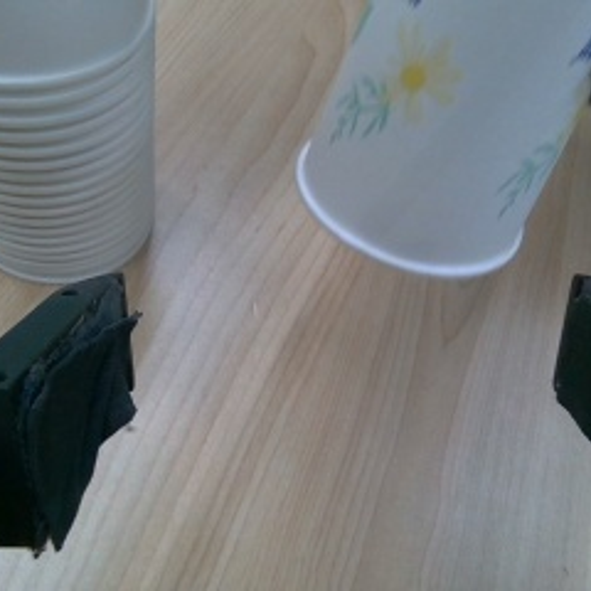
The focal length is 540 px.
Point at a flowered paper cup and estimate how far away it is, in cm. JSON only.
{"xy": [461, 87], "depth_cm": 11.5}
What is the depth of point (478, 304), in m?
0.243
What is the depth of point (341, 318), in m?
0.224
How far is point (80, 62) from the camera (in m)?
0.131
